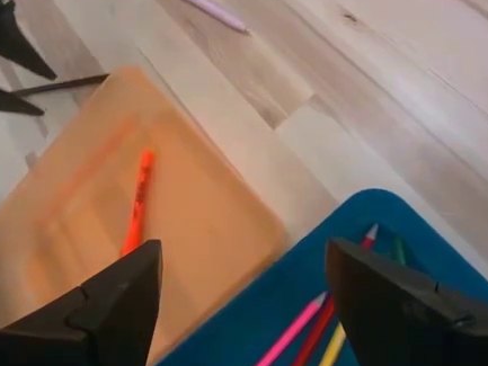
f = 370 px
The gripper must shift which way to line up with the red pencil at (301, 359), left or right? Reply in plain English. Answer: I'd say right.
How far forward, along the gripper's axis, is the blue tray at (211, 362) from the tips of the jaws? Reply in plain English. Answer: Estimated 12.3 cm.
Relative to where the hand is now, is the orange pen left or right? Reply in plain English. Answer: Easy: left.
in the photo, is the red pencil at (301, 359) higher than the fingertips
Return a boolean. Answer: False.
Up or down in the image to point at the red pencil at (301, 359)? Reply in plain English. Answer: Move the hand down.
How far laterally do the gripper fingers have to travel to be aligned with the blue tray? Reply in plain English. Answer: It comes to 0.8 cm left.
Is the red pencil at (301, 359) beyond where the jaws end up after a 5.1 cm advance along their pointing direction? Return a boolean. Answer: true
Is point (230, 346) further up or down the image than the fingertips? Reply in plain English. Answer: In the image, point (230, 346) appears further down.
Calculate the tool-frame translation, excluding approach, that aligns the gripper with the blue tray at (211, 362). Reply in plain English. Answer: Shift 0.8 cm left and 17.0 cm down.
